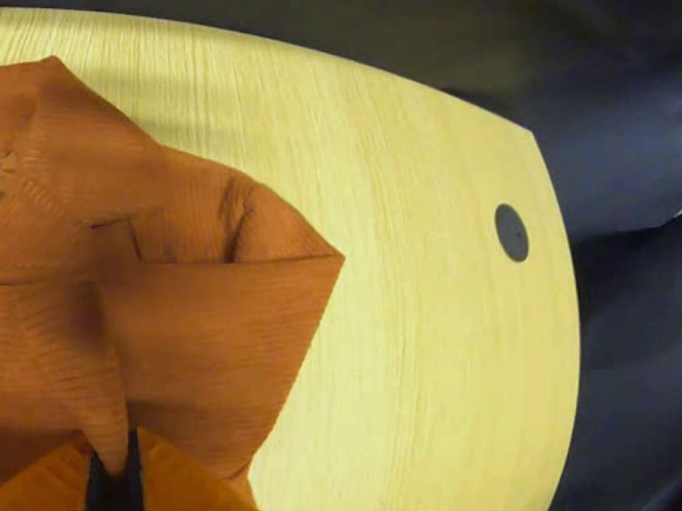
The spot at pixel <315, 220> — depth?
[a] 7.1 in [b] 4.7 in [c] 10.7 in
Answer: c
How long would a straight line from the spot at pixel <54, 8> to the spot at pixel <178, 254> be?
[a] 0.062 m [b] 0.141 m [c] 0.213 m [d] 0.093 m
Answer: c
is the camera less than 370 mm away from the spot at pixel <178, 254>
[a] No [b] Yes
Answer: b
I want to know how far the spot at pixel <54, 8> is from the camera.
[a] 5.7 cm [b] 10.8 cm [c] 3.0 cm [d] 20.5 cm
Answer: d
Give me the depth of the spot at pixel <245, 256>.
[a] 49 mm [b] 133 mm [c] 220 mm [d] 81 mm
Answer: c
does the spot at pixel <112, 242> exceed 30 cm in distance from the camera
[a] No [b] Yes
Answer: a
